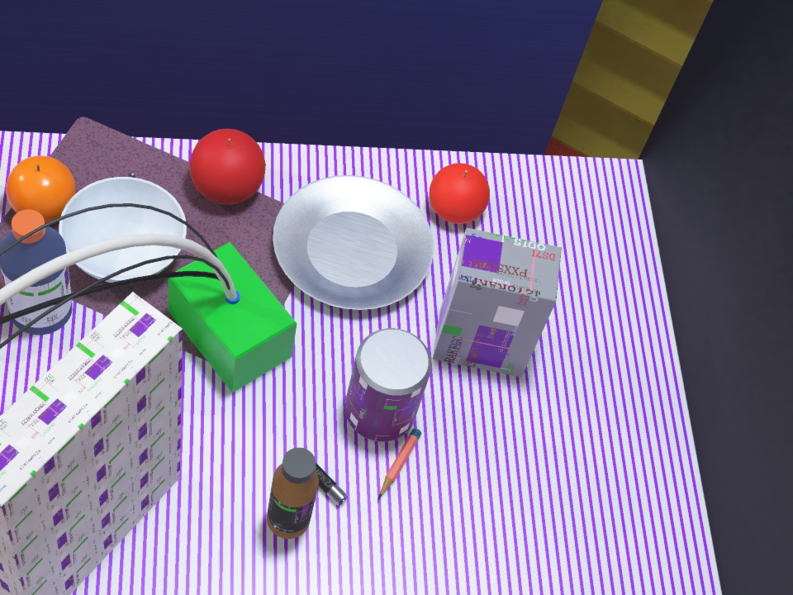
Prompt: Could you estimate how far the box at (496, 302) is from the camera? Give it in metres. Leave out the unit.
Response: 1.35

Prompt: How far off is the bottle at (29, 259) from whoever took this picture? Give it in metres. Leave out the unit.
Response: 1.31

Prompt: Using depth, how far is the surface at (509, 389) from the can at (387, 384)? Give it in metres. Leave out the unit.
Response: 0.19

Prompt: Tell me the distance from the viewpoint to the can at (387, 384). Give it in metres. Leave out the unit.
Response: 1.31

